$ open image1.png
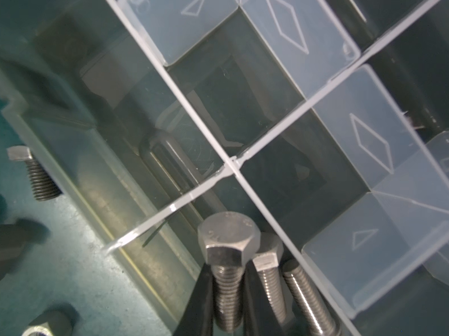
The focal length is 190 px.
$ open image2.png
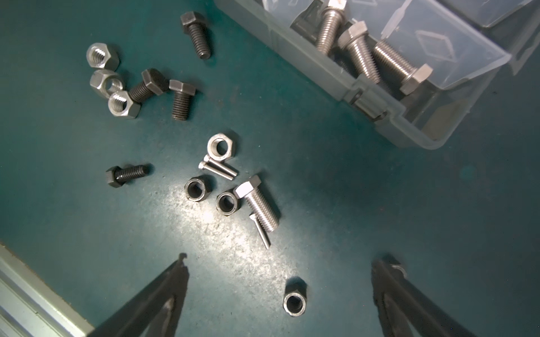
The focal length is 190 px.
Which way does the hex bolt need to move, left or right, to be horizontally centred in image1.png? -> right
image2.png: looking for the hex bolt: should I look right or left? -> right
